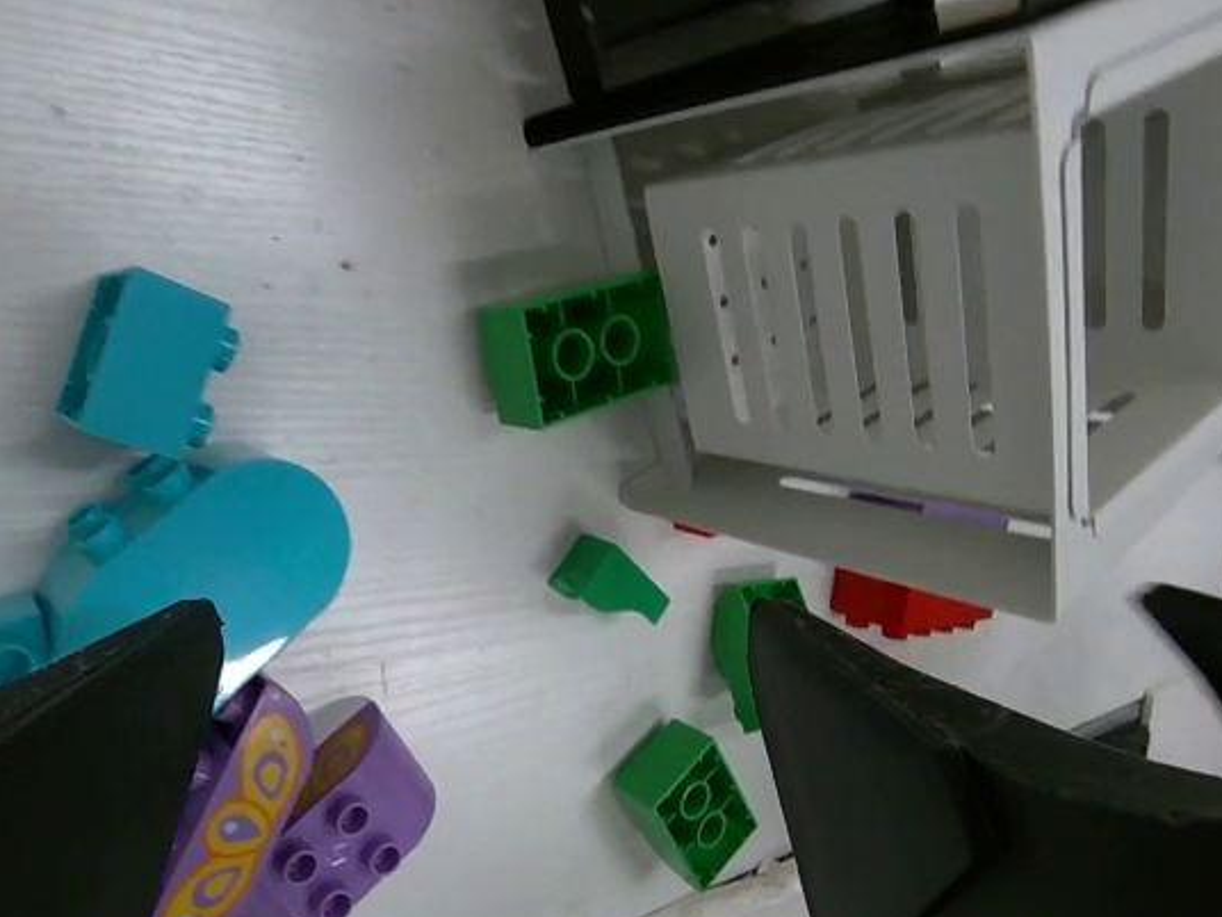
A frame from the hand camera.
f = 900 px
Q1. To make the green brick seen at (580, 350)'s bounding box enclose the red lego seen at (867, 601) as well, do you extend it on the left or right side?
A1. Right.

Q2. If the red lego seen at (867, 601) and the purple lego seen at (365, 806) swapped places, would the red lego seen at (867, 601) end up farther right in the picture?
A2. No.

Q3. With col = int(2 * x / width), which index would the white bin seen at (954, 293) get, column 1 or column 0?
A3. Column 1.

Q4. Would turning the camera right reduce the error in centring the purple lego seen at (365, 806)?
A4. No.

